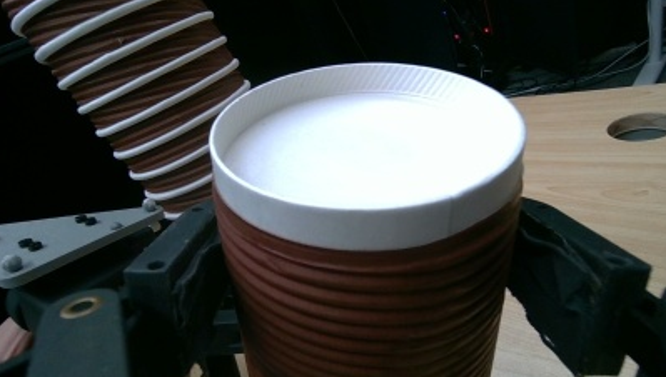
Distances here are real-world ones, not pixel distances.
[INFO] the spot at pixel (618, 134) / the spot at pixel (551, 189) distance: 11 centimeters
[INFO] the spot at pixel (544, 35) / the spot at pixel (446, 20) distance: 46 centimeters
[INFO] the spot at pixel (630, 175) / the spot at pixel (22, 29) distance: 40 centimeters
